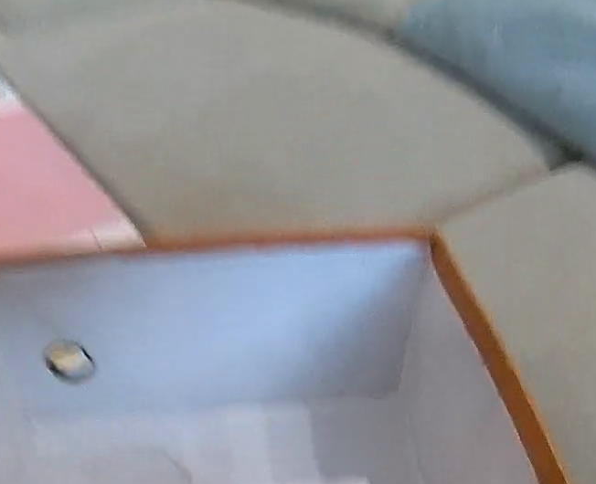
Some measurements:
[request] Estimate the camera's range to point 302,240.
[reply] 12.1 inches.
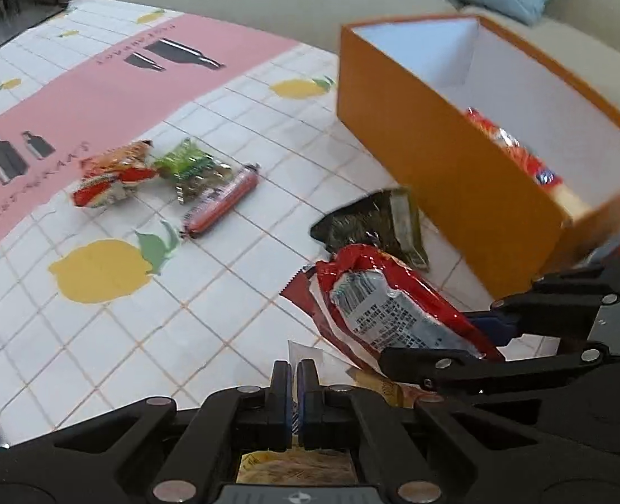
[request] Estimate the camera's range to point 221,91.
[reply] 19.5 inches.
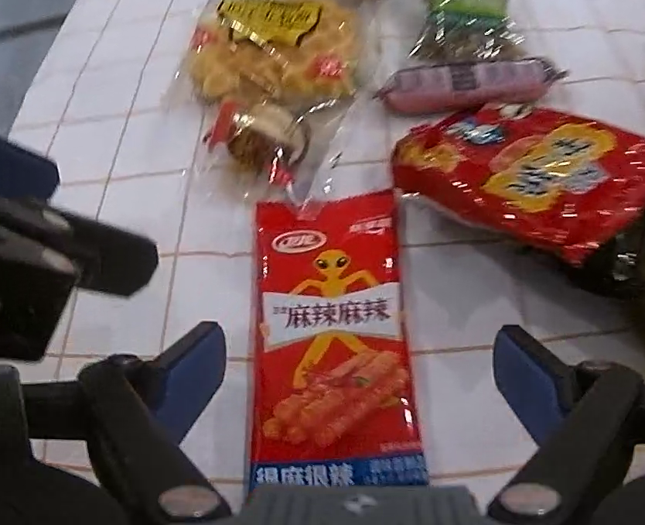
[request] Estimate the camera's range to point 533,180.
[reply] 7.8 inches.
